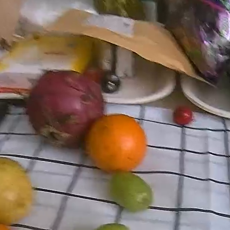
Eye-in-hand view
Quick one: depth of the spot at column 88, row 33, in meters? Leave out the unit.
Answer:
0.350
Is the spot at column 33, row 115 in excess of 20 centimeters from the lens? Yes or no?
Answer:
yes
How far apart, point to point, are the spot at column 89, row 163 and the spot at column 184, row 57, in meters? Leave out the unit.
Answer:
0.190
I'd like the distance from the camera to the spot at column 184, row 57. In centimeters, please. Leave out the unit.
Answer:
40.0
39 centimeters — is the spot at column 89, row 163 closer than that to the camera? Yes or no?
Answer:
yes
